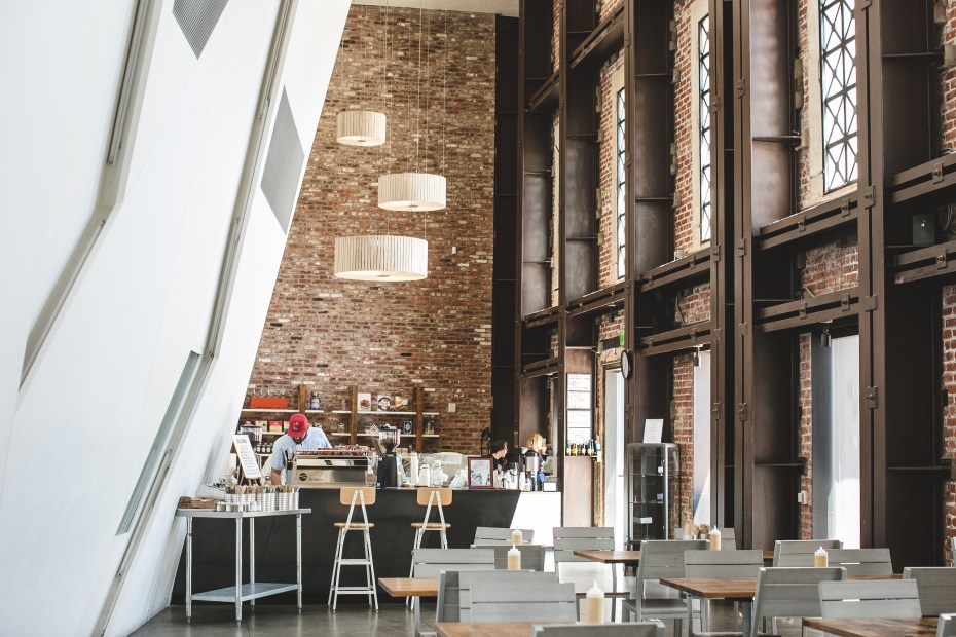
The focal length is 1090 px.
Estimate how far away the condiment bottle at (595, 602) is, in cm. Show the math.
Endpoints: (595, 582), (594, 623)
Real size: about 14.9 cm
Size in pixels = sqrt((595 - 594)^2 + (623 - 582)^2) = 41 px
Distance from the camera = focal length * real size / size in pixels = 1090 * 14.9 / 41 = 396.1 cm
